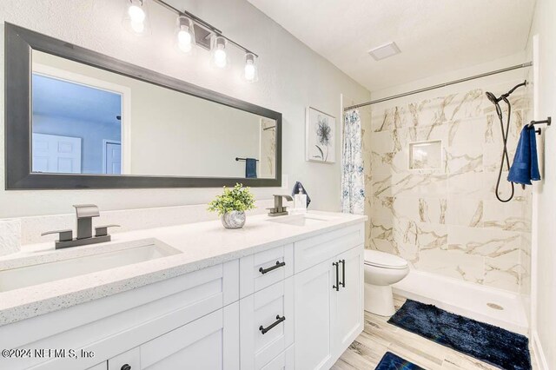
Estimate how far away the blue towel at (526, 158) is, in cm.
150.9
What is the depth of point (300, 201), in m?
1.99
